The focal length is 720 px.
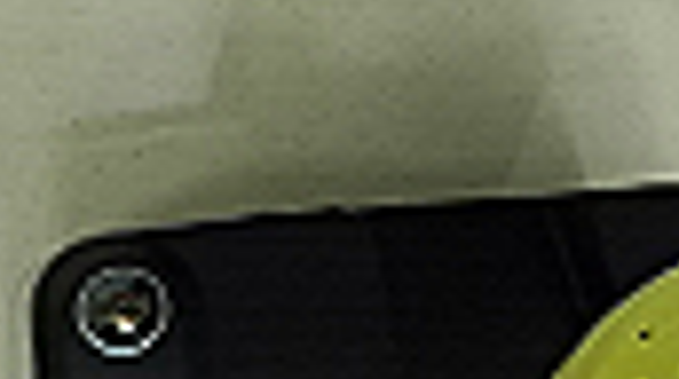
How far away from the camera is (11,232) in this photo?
0.735 metres

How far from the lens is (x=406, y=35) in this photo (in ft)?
3.037

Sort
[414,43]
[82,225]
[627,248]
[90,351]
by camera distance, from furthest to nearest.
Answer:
[414,43] → [82,225] → [627,248] → [90,351]

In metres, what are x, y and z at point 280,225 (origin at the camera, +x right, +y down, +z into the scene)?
(-0.040, 0.025, 0.500)

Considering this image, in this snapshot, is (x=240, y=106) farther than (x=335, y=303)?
Yes

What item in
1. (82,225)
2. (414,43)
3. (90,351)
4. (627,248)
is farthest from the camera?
(414,43)

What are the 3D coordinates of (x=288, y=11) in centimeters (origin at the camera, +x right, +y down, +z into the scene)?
(-6.1, -21.4, 89.0)

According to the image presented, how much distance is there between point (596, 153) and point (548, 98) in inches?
3.91

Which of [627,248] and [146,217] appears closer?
[627,248]

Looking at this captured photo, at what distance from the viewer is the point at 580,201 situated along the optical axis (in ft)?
1.977

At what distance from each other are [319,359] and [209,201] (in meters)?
0.365

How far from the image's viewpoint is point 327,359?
0.473 m

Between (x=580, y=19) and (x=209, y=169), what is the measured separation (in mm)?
567

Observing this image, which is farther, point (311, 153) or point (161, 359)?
point (311, 153)

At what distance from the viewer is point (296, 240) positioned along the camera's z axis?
49.8cm

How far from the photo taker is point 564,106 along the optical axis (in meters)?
0.965

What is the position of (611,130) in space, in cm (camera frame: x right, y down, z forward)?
(37.7, -8.2, 97.7)

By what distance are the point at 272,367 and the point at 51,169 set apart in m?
0.416

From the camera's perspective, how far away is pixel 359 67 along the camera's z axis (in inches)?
35.22

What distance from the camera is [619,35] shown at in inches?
40.16

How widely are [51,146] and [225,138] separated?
17.9 centimetres

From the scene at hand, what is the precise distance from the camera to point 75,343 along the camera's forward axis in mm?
438

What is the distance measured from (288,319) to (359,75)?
1.565 ft
